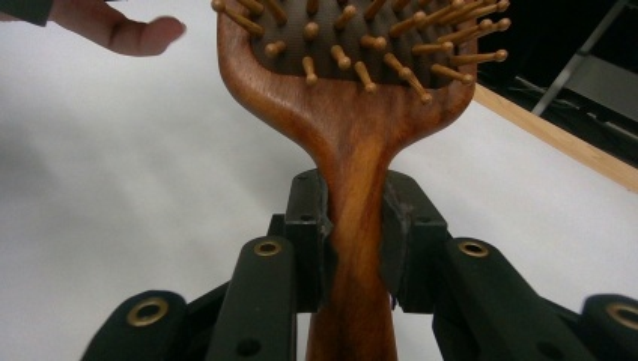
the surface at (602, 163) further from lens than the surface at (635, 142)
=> no
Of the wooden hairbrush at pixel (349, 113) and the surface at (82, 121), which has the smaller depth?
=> wooden hairbrush at pixel (349, 113)
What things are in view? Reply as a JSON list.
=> ["wooden hairbrush", "black gripper", "hand", "white surface"]
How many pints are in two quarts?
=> There are four pints in two quarts.
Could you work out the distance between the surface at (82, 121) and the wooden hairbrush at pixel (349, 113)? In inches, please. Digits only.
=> 11.1
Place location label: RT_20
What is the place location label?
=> RT_20
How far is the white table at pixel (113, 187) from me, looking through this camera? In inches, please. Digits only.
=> 9.2
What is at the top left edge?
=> Part of a person's hand
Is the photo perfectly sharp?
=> No, it's a bit soft and grainy
